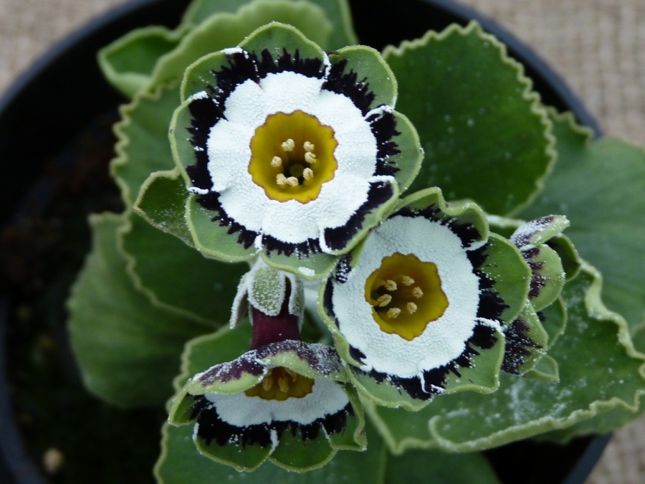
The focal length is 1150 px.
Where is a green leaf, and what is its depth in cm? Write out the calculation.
Position in the image: (474, 117)
Opposite edges: (426, 34), (522, 205)
Span in pixels = √((522 − 426)² + (205 − 34)²) = 196 px
Actual span ≈ 2.5 cm
Depth = focal length × actual span ÷ span in pixels = 1150 × 2.5 ÷ 196 = 14.7 cm
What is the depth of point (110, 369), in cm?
17.0
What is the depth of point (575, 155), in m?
0.161
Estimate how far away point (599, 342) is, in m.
0.133
